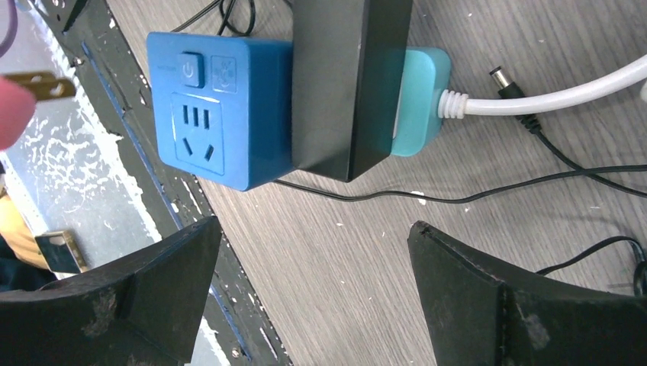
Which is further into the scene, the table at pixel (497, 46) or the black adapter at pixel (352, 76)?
table

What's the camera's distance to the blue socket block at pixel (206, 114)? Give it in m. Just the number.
0.133

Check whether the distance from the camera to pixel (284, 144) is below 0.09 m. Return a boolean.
false

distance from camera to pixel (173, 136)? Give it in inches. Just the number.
5.8

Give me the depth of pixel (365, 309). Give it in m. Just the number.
0.250

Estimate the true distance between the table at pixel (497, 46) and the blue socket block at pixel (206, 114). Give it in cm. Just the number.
13.3

